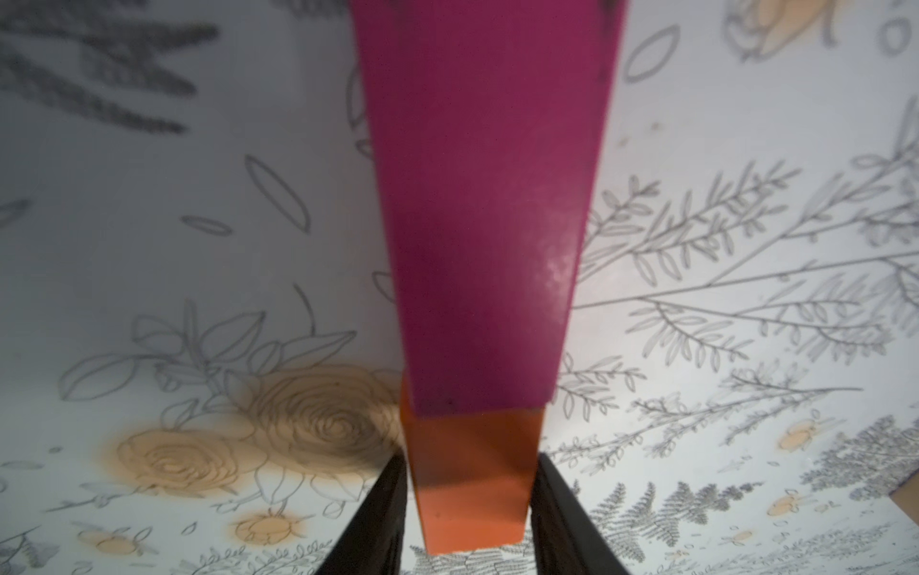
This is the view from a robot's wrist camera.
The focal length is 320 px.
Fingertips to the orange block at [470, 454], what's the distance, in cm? around 2.8 centimeters
